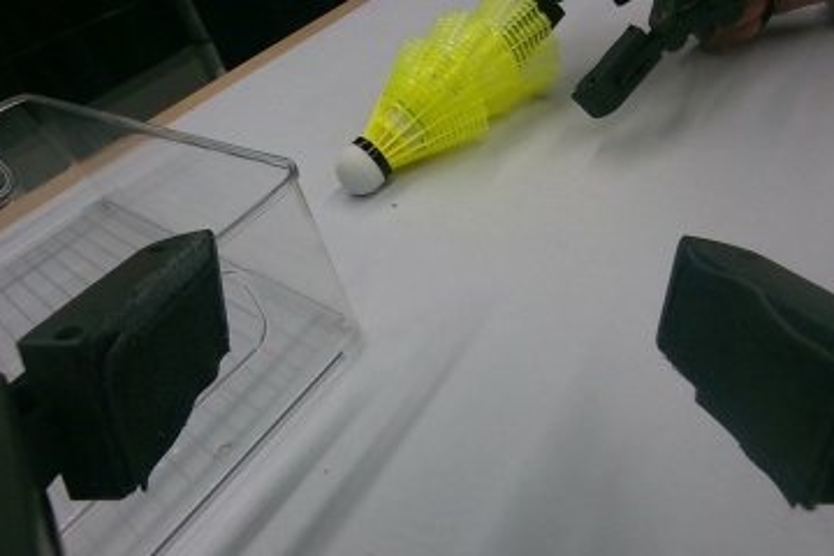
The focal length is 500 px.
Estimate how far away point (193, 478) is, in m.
0.171
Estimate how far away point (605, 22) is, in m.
0.377
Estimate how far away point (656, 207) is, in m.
0.219
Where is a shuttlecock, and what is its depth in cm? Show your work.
Location: (480, 63)
Edge pixels: (411, 42), (479, 135)
Apparent size = sqrt((479 - 411)^2 + (135 - 42)^2) = 115 px
Actual size ≈ 6.2 cm
Depth = focal length * actual size / apparent size = 500 * 6.2 / 115 = 27.0 cm
